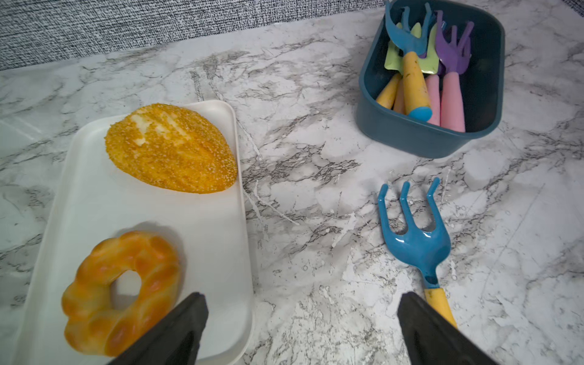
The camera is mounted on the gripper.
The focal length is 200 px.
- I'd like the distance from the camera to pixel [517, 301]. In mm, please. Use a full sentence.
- Looking through the camera, pixel [517, 301] is about 211 mm away.
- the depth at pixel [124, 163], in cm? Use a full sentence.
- The range from the camera to pixel [124, 163] is 23.1 cm.
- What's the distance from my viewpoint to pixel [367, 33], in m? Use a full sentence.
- Measured from the camera, pixel [367, 33] is 0.377 m away.
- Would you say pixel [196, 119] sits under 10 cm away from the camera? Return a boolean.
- false
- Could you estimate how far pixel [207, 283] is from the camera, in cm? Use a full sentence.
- Looking through the camera, pixel [207, 283] is about 21.4 cm away.
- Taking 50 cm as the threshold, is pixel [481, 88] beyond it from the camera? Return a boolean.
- false
